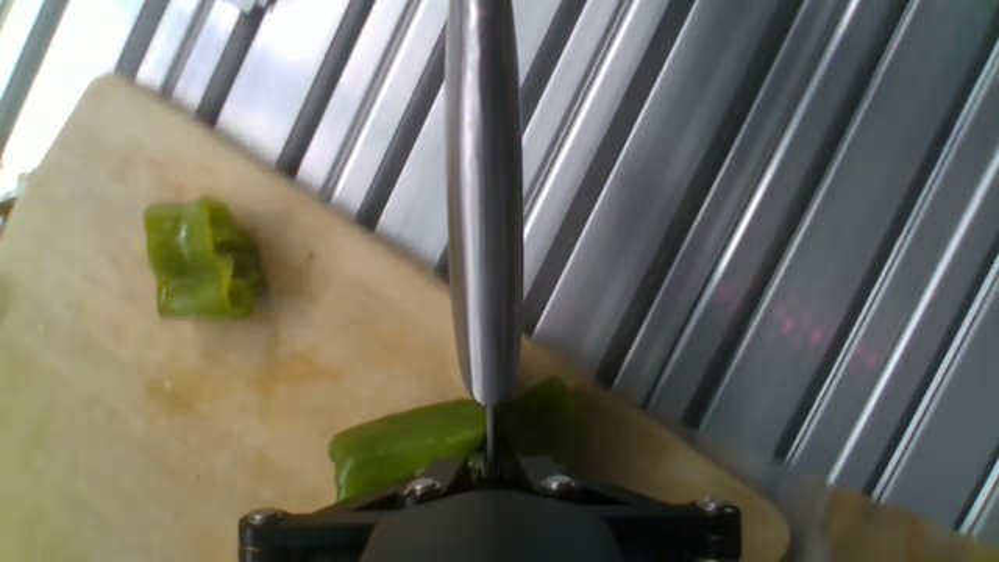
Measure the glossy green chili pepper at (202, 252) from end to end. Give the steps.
Actual size ≈ 4.2 cm
Edge pixels: (194, 202), (214, 316)
Apparent size = √((214 − 194)² + (316 − 202)²) = 116 px
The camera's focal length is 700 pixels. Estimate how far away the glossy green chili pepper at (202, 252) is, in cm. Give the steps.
Depth = focal length × actual size ÷ apparent size = 700 × 4.2 ÷ 116 = 25.3 cm
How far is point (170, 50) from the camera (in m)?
0.30
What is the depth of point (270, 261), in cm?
27.9
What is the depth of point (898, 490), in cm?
28.8
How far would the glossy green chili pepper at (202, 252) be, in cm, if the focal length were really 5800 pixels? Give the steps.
Depth = focal length × actual size ÷ apparent size = 5800 × 4.2 ÷ 116 = 210.0 cm
